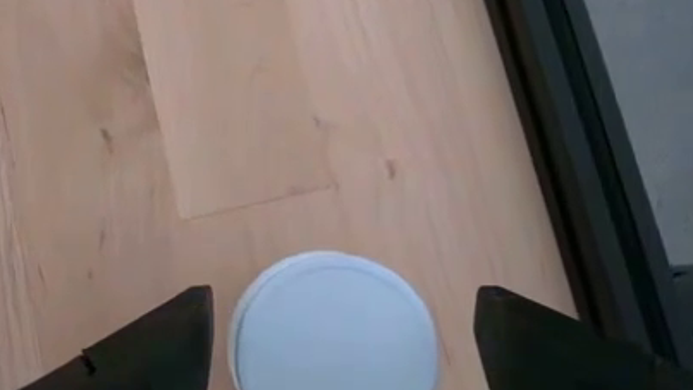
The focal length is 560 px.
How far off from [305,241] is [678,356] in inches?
4.40

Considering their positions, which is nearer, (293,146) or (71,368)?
(71,368)

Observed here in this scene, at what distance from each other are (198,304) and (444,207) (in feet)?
0.341

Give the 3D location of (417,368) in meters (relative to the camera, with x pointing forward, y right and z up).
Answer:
(0.097, 0.012, -0.030)

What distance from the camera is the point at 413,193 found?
0.585ft

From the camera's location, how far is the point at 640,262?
0.566 feet

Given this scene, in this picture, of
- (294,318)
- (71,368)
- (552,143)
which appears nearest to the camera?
(71,368)

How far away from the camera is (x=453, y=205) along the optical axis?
180 mm

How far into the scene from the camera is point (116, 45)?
0.169 meters

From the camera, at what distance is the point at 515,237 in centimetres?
18.2

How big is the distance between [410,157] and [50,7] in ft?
0.402

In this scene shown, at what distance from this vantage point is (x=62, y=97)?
0.164 metres

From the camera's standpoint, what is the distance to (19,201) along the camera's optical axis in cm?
15.6

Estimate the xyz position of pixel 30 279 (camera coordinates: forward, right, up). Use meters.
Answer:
(0.153, -0.093, -0.025)

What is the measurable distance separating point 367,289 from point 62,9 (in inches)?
5.44

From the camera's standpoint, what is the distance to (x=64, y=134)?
162 mm

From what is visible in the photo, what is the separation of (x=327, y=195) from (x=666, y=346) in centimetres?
10.7

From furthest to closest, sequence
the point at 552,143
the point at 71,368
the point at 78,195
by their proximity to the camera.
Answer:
the point at 552,143, the point at 78,195, the point at 71,368

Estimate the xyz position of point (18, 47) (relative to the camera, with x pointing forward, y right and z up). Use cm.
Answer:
(16.4, -10.2, 4.6)

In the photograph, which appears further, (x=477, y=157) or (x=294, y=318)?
(x=477, y=157)

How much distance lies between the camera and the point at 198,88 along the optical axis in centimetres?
17.1

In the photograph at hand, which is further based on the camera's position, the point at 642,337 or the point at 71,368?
the point at 642,337
